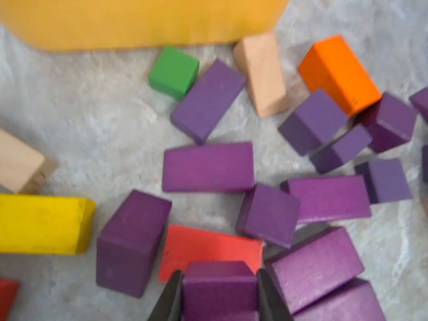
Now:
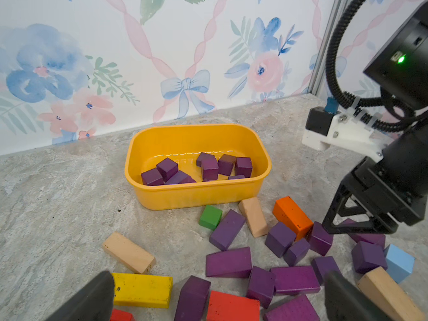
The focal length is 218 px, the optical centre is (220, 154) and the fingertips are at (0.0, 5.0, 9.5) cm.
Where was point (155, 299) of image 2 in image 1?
[49, 246]
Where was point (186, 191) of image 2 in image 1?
out of view
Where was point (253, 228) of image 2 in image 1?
[259, 100]
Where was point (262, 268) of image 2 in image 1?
[270, 183]
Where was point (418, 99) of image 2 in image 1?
out of view
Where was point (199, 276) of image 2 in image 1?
[150, 190]
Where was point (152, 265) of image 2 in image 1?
[47, 171]
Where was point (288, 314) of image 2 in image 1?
[312, 263]
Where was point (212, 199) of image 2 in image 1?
[178, 31]
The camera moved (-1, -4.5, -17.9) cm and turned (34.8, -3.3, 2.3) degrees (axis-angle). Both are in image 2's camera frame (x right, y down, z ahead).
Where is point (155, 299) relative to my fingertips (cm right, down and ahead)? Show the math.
Same point in image 1: (49, 246)
Lens distortion: small
With the camera's turn undone = (49, 246) rotated by (-34.8, 3.3, -2.3) degrees = (-32, 496)
Parallax in y = 496 − 299 = 197 px
Pixels from centre = 496 − 154 = 342 px
Depth = (focal length × move down − pixels from centre × move ahead) ÷ parallax = (218 × (-4.5) − 342 × (-17.9)) ÷ 197 = (-981 − (-6121.8)) ÷ 197 = 5140.8 ÷ 197 = 26.1 cm
Right of the camera ≈ -7.7 cm
Down from the camera ≈ 16.3 cm
Offset = (right, down, depth) − fingertips = (-7.7, 16.3, 26.1) − (0.0, 5.0, 9.5) = (-7.7, 11.3, 16.6) cm
Between the fingers? no
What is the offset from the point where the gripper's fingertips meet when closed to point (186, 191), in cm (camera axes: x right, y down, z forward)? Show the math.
Same point in image 1: out of view, so can't triangulate
Depth ≈ 33.4 cm
Right of the camera ≈ -5.1 cm
Down from the camera ≈ 5.3 cm
Offset = (right, down, depth) − fingertips = (-5.1, 5.3, 33.4) − (0.0, 5.0, 9.5) = (-5.1, 0.3, 23.9) cm
Between the fingers? no
